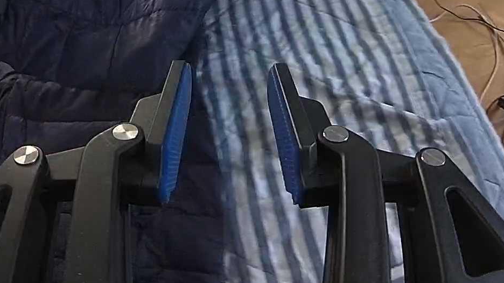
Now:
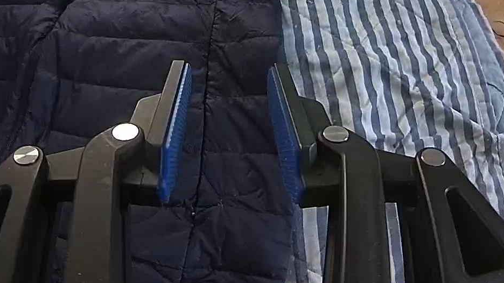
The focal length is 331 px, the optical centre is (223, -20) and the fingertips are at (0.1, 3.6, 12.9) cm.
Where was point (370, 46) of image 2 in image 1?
[292, 57]
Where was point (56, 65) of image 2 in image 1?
[21, 110]
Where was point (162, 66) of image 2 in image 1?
[104, 100]
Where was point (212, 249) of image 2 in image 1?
[157, 250]
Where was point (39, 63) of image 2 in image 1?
[8, 109]
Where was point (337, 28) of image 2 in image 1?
[260, 46]
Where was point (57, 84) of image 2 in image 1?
[24, 125]
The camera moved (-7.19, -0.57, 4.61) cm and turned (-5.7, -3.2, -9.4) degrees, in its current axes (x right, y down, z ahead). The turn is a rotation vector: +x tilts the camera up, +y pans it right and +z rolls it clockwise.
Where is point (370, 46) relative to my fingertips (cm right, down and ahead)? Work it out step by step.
Same point in image 1: (292, 57)
Lens distortion: too large to triangulate
Estimated depth ≈ 33.4 cm
Right of the camera ≈ 16.2 cm
Down from the camera ≈ 7.2 cm
Offset = (right, down, depth) - fingertips = (16.2, 7.2, 33.4) - (0.1, 3.6, 12.9) = (16.1, 3.6, 20.5) cm
Would the fingertips close on that exact spot? no
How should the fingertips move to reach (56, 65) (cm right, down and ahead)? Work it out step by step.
Same point in image 1: (21, 110)
Lens distortion: too large to triangulate
Estimated depth ≈ 30.7 cm
Right of the camera ≈ -17.4 cm
Down from the camera ≈ 8.8 cm
Offset = (right, down, depth) - fingertips = (-17.4, 8.8, 30.7) - (0.1, 3.6, 12.9) = (-17.5, 5.2, 17.8) cm
Would the fingertips close on that exact spot? no
